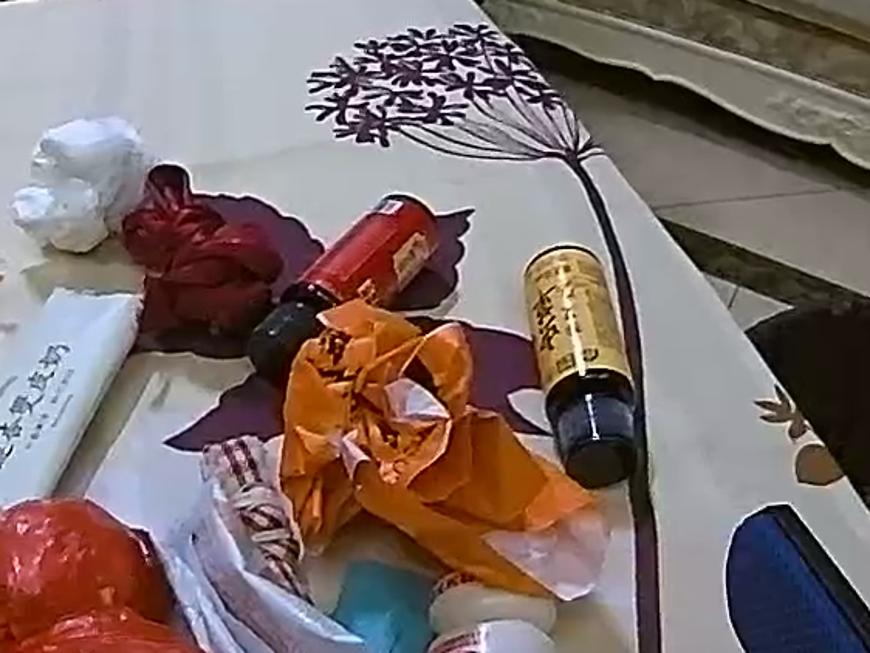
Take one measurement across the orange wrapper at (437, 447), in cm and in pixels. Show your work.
Real size ≈ 6.2 cm
Endpoints: (284, 412), (568, 477)
Size in pixels = √((568 − 284)² + (477 − 412)²) = 291 px
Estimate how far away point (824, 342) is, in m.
0.405
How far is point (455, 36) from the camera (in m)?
0.434
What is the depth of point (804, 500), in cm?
22.0
